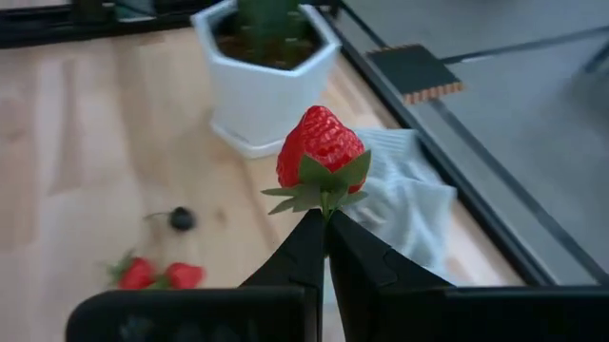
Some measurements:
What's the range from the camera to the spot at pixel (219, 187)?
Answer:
0.357 meters
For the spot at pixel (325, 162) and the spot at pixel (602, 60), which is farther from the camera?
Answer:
the spot at pixel (602, 60)
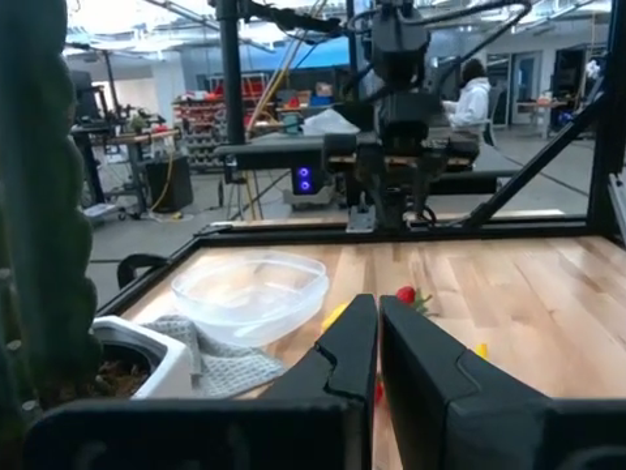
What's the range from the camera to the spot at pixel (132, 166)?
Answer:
4.057 meters
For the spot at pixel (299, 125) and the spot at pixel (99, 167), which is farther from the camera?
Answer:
the spot at pixel (99, 167)
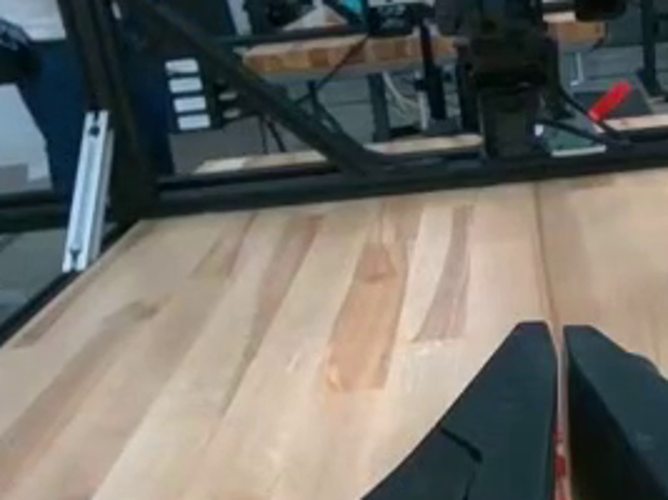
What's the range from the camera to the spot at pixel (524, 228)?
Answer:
0.634 meters
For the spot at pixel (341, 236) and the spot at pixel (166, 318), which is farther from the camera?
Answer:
the spot at pixel (341, 236)
